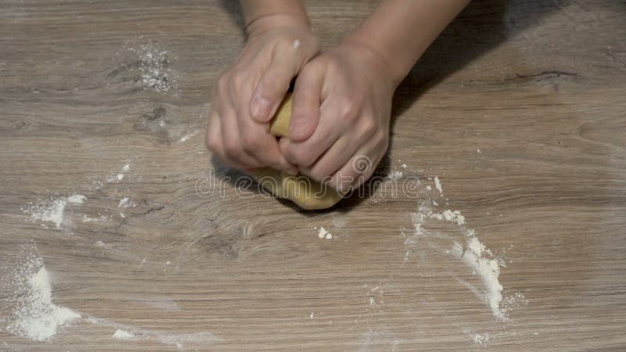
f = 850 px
Q1. How far from the camera would you say the dough is?
A1. 56.5 cm

